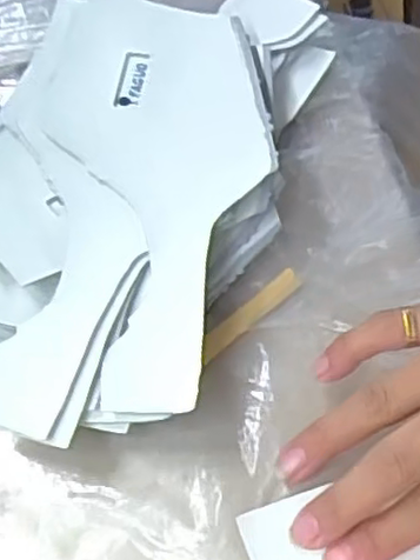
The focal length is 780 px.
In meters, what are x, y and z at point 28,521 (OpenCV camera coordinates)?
(-0.072, 0.096, 0.309)

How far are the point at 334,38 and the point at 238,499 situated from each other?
10.18 inches

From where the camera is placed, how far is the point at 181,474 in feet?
1.031

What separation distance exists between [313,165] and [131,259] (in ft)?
0.371

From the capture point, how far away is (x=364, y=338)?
1.004 ft

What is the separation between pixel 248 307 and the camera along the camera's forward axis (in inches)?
13.76

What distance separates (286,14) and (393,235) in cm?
14.9

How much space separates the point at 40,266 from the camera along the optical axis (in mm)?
336

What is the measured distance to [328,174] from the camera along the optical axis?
385 mm

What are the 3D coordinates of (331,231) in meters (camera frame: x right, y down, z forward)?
(0.057, -0.023, 0.369)

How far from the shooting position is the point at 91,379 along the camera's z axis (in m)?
0.311

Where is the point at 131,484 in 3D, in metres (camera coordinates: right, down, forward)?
(-0.032, 0.083, 0.314)

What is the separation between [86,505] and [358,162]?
20.8cm

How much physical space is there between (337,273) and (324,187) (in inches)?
1.93

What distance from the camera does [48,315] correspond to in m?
0.322

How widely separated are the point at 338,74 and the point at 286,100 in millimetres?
34

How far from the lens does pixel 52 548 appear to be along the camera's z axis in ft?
0.992

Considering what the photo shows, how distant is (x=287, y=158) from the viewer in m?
0.390
